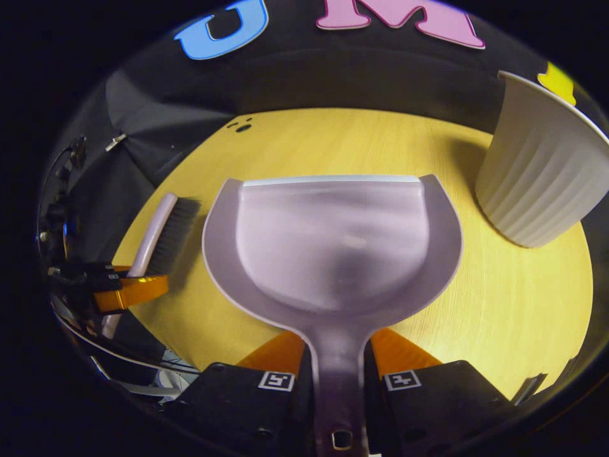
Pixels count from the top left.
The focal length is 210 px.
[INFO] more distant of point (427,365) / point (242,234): point (242,234)
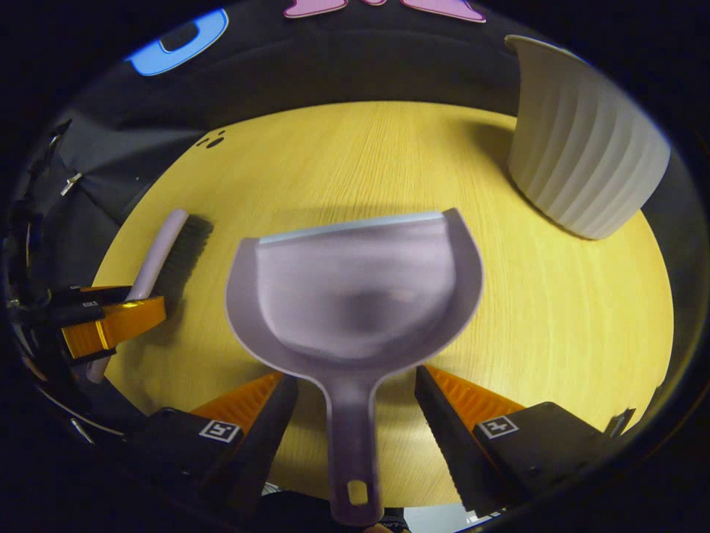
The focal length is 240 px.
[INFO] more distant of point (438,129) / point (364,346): point (438,129)
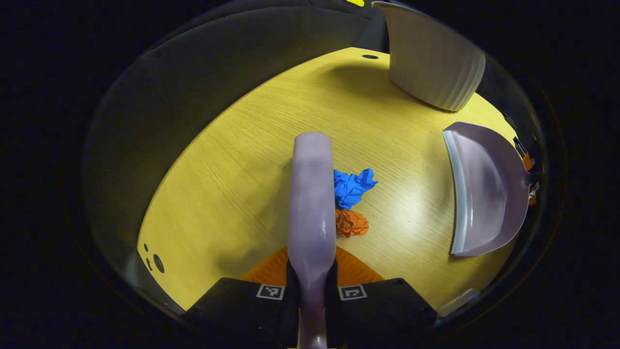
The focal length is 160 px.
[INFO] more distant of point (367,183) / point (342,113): point (342,113)
